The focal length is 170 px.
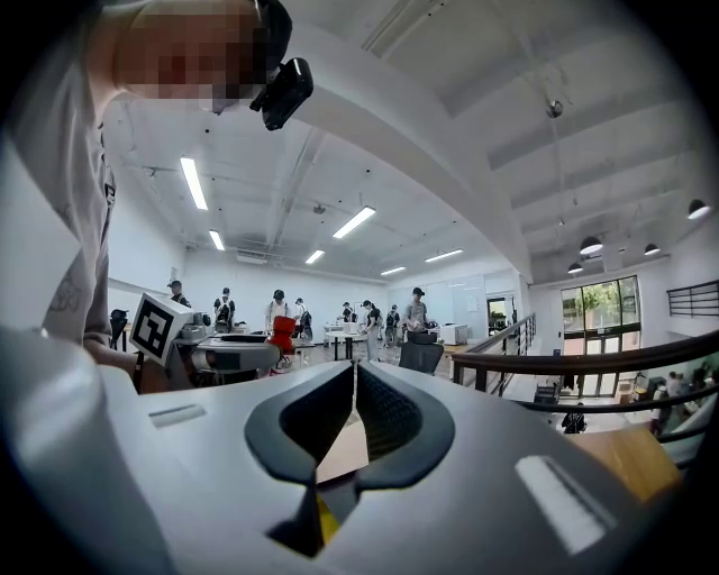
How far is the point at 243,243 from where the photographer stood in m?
4.852

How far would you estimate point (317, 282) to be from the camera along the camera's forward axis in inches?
247.91

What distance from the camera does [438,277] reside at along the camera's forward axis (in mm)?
5462

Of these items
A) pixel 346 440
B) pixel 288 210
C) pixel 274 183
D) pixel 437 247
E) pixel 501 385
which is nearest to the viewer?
pixel 346 440

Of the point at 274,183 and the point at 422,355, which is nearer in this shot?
the point at 422,355

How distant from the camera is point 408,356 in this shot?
1.854 m

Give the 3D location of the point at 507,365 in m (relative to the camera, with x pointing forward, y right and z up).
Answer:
(0.612, 0.702, -0.395)

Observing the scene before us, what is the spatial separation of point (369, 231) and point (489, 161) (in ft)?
11.406

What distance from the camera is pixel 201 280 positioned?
13.899 feet

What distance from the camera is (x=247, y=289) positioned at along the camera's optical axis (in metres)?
5.062

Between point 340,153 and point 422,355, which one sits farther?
point 340,153

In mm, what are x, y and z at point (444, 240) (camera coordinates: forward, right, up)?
(5330, 2856, 1428)

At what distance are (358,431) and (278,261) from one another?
5913mm

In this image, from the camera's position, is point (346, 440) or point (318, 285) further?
point (318, 285)

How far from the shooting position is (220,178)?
2213mm

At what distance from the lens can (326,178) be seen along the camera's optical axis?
2.835 meters

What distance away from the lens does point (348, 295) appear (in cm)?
665.3

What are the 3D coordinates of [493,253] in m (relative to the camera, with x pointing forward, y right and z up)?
(4.678, 4.371, 0.972)

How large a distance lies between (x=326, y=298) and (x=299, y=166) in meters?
4.710

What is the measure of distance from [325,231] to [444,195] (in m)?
4.039

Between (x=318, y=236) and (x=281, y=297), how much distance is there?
2.762 m

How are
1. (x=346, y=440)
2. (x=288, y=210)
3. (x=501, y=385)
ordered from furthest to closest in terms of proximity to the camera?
(x=288, y=210) → (x=501, y=385) → (x=346, y=440)

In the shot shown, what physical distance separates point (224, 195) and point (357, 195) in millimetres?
2839
